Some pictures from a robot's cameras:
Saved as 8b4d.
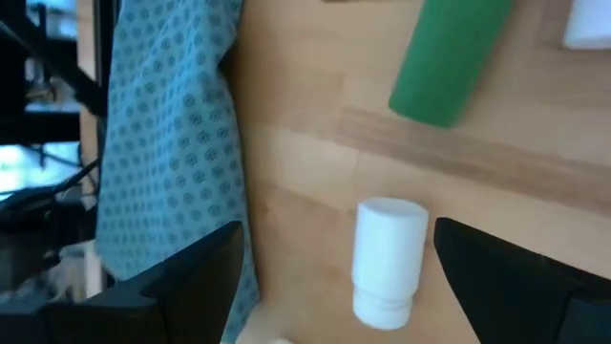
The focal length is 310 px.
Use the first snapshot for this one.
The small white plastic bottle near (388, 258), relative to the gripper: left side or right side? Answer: right
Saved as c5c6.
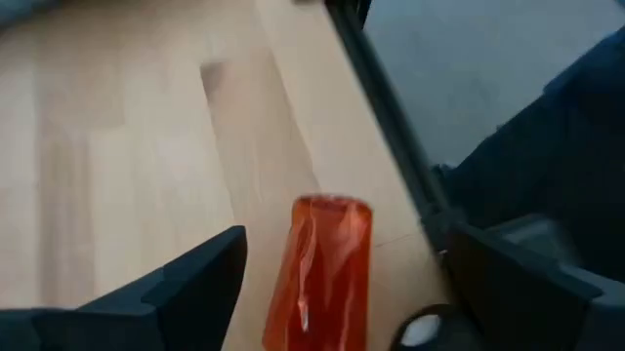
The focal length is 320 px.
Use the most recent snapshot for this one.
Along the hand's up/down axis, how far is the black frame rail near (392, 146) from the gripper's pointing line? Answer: up 0.014 m
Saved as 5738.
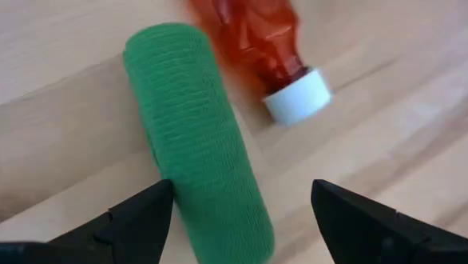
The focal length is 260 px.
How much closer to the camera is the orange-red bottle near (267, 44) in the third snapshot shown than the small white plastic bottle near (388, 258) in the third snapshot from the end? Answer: 0.042 m
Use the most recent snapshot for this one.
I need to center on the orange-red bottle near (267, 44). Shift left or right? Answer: right
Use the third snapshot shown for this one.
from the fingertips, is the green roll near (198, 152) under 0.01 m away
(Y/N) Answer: N
